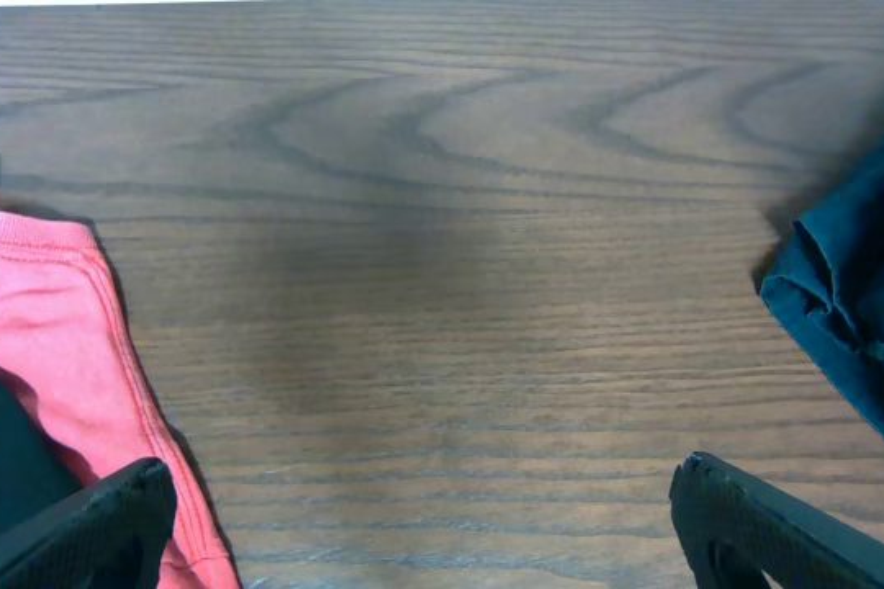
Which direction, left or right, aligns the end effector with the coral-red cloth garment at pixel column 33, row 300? left
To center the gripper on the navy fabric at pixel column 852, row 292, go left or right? right
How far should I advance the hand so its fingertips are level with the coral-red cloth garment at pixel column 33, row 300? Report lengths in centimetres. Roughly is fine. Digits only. 15
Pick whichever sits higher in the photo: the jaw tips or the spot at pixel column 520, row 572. the jaw tips
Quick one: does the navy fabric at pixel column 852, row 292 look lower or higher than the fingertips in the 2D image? higher
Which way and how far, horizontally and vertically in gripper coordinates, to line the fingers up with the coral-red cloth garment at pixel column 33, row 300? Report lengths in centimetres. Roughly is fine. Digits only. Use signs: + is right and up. (-18, -4)
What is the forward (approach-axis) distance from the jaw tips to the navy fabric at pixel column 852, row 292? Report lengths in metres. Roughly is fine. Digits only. 0.18
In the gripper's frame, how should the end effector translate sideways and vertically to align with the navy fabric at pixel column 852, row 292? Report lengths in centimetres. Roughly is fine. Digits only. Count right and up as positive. (22, -5)
